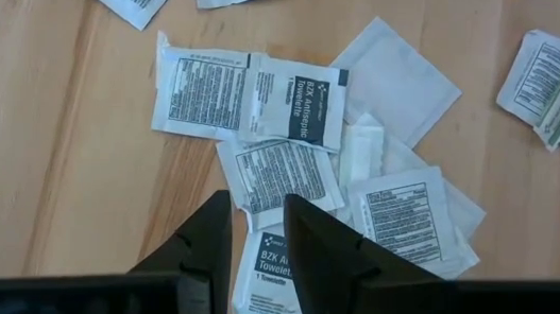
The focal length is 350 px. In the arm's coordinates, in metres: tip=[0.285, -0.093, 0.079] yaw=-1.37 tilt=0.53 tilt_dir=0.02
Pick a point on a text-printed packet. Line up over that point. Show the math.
Text-printed packet: at (203, 92)
Going straight down, the gripper lands at: (235, 207)
Error right in the image: about -0.018 m
Error up in the image: about 0.061 m
Image right, in the arm's axes = (cos(yaw), sin(yaw)) = (cos(-1.37), sin(-1.37)) = (0.199, -0.980)
Image up, in the arm's axes = (-sin(yaw), cos(yaw)) = (0.980, 0.199)
Move = error right * image right + error up * image up = -0.018 * (0.199, -0.980) + 0.061 * (0.980, 0.199) = (0.056, 0.030) m
New position = tip + move = (0.285, -0.093) + (0.056, 0.030) = (0.341, -0.063) m
Distance to move = sqrt(0.056^2 + 0.030^2) = 0.064 m
Lined up before moving (within 0.02 m)? 0.064 >= 0.02, so no
